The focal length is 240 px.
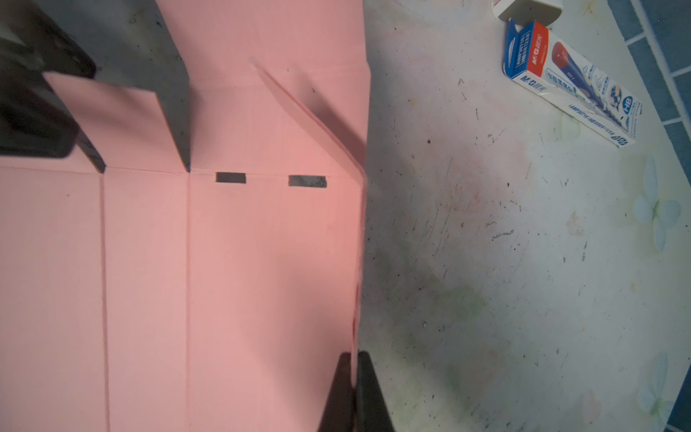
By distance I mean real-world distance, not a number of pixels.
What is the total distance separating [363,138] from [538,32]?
0.828 ft

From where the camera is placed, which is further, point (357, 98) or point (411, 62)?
point (411, 62)

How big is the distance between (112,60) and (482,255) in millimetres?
295

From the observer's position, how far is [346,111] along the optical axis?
103 mm

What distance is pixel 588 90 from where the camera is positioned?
0.838 feet

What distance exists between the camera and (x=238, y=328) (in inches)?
5.00

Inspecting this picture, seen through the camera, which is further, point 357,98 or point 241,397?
point 241,397

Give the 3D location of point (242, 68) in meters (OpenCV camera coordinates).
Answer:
(-0.052, -0.070, 0.116)

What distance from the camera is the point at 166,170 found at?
0.128m

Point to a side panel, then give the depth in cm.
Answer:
[261, 261], 12.3 cm

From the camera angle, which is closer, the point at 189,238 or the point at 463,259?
the point at 189,238

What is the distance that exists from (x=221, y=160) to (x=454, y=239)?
7.39 inches

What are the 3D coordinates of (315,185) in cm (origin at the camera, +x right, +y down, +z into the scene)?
(-1.7, -1.8, 11.5)

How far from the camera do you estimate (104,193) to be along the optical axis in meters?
0.123

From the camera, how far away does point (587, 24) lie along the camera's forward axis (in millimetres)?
277

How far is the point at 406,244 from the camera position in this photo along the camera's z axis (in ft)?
0.659

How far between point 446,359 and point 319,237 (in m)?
0.174

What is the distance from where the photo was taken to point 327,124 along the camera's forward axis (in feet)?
0.348
